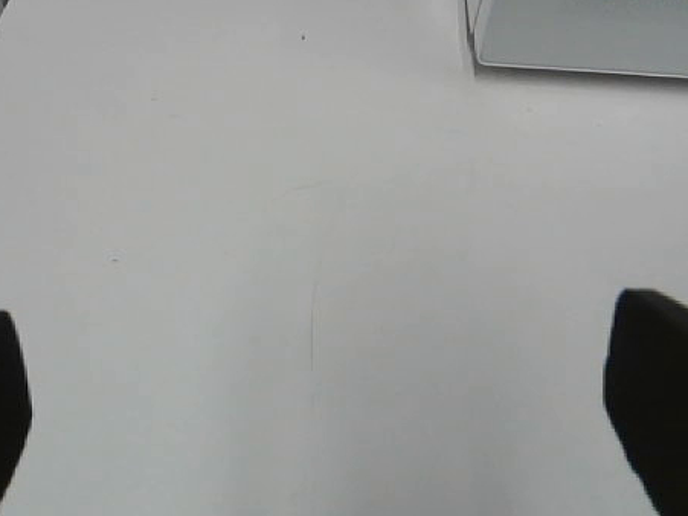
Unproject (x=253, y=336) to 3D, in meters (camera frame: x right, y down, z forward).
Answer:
(-0.048, 0.042, 0.406)

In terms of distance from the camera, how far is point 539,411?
390 millimetres

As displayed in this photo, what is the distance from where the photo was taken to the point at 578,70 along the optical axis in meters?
0.524

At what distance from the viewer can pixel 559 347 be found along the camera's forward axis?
41.2cm

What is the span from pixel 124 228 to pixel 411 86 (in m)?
0.223

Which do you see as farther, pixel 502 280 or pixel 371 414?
pixel 502 280

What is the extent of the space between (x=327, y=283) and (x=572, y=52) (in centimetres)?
23.4

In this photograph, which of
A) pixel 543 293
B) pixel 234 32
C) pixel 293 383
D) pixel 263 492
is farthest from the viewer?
pixel 234 32

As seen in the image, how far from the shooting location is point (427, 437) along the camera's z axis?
1.245 ft

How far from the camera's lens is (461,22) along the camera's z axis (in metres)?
0.573

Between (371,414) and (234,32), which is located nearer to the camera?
(371,414)

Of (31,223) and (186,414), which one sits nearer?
(186,414)

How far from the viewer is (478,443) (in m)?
0.379

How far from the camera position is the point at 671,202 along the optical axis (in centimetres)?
47.5

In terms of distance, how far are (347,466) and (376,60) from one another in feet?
0.985

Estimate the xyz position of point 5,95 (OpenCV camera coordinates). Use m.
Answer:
(-0.231, -0.111, 0.505)

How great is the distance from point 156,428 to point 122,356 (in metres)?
0.045

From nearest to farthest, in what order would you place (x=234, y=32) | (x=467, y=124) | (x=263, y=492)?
(x=263, y=492), (x=467, y=124), (x=234, y=32)

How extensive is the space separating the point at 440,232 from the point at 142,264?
17.6 centimetres

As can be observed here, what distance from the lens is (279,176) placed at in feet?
1.554

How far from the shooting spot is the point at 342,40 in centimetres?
55.4

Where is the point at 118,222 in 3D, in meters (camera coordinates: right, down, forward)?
(-0.135, -0.021, 0.447)

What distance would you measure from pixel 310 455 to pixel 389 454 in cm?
3.8
